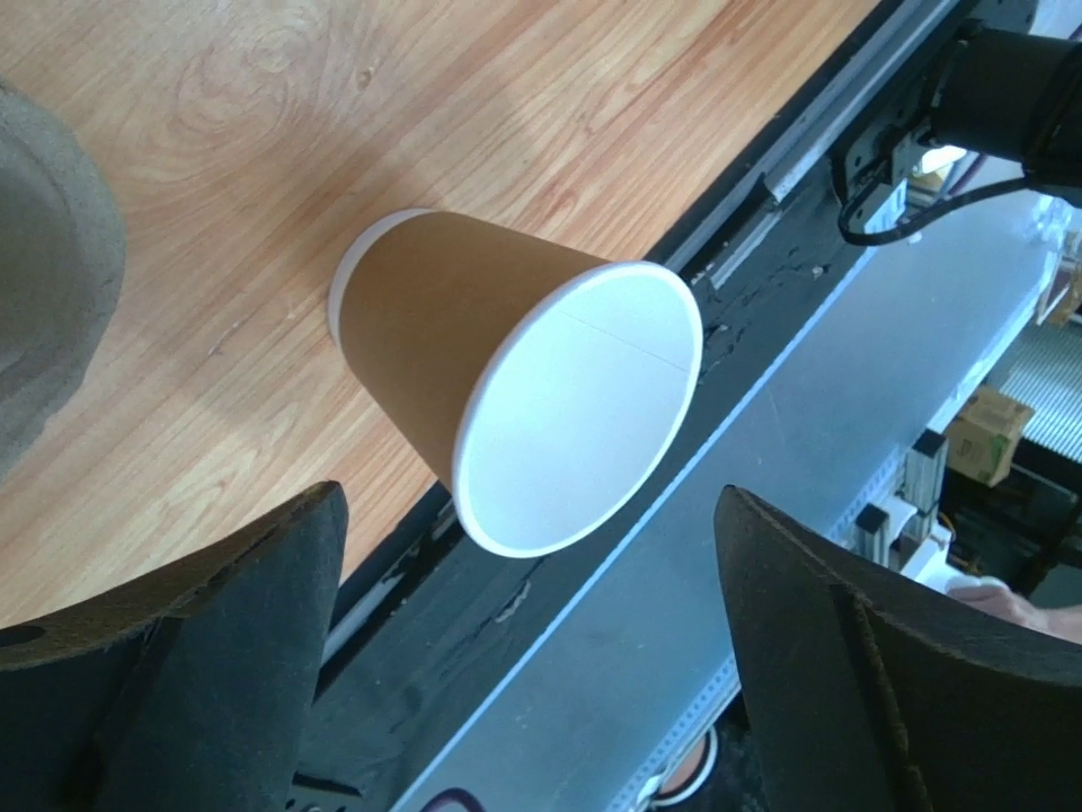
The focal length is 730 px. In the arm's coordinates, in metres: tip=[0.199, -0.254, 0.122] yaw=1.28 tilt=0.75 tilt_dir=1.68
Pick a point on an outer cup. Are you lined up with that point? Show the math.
Outer cup: pixel (521, 345)
Spot straight below the gripper: (446, 438)
Gap right in the image: about 0.019 m
Gap up in the image: about 0.019 m
Image right, in the arm's axes = (cos(yaw), sin(yaw)) = (cos(1.28), sin(1.28)) = (0.287, 0.958)
Image up, in the arm's axes = (-sin(yaw), cos(yaw)) = (-0.958, 0.287)
Move = gap right * image right + gap up * image up = 0.019 * (0.287, 0.958) + 0.019 * (-0.958, 0.287) = (-0.013, 0.024) m
Target = tip + move = (0.199, -0.254) + (-0.013, 0.024) = (0.186, -0.230) m
Length of the move = sqrt((-0.013)^2 + 0.024^2) = 0.027 m
Lined up (within 0.02 m)? 0.027 >= 0.02, so no
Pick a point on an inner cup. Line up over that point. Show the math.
Inner cup: pixel (582, 396)
Spot straight below the gripper: (446, 438)
Gap right in the image: about 0.043 m
Gap up in the image: about -0.006 m, ignoring height (the point only appears above the landing spot because of the viewpoint)
Image right, in the arm's axes = (cos(yaw), sin(yaw)) = (cos(1.28), sin(1.28)) = (0.287, 0.958)
Image up, in the arm's axes = (-sin(yaw), cos(yaw)) = (-0.958, 0.287)
Move = gap right * image right + gap up * image up = 0.043 * (0.287, 0.958) + (-0.006) * (-0.958, 0.287) = (0.018, 0.039) m
Target = tip + move = (0.199, -0.254) + (0.018, 0.039) = (0.217, -0.215) m
Length of the move = sqrt(0.018^2 + 0.039^2) = 0.043 m
Lined up to begin with (within 0.02 m)? 0.043 >= 0.02, so no
